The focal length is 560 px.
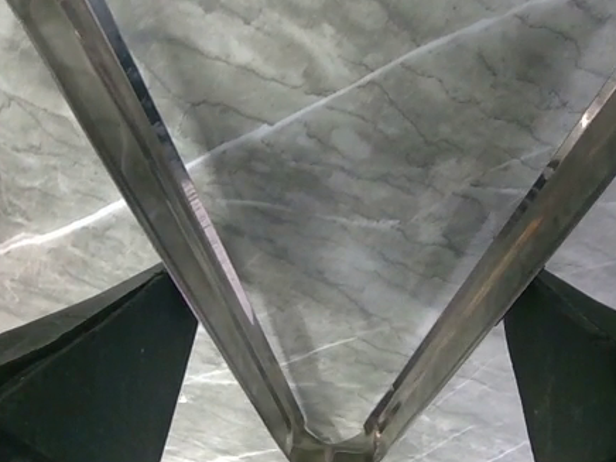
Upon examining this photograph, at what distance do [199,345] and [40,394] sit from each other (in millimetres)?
107

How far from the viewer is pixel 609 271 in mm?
141

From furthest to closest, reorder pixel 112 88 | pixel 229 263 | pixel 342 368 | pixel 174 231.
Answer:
pixel 342 368 > pixel 229 263 > pixel 174 231 > pixel 112 88

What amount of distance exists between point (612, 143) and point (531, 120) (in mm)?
22

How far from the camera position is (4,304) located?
19.1 cm

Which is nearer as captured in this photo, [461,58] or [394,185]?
[461,58]

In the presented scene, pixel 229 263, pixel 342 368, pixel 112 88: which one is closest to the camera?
pixel 112 88

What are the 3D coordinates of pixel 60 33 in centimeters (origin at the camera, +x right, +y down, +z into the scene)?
(-4.0, -3.2, 9.3)

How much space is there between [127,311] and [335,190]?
0.180ft

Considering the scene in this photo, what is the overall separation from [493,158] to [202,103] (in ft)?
0.221

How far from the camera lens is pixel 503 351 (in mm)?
170

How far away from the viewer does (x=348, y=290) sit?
162 millimetres

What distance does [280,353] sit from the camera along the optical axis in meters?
0.188

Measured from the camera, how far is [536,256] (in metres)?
0.117

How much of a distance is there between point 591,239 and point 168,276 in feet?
0.342

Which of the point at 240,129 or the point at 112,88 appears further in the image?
the point at 240,129

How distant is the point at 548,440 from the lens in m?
0.109

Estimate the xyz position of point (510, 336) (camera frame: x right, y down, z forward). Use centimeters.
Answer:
(5.1, 2.7, 13.8)

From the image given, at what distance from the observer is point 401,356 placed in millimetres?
179

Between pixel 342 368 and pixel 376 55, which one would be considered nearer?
pixel 376 55

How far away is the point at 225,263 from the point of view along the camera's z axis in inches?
6.29

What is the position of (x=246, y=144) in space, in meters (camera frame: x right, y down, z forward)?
(-0.014, -0.020, 0.132)
